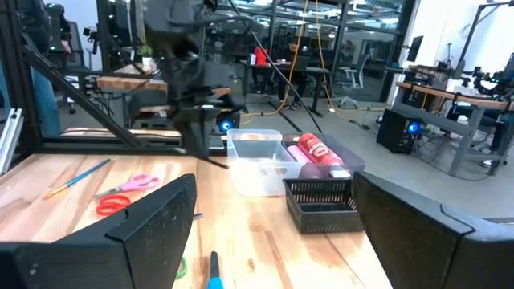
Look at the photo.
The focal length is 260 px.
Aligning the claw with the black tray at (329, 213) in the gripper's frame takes 10.8 centimetres right and 20.0 centimetres down.
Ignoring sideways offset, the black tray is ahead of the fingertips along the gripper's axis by 26.2 centimetres.
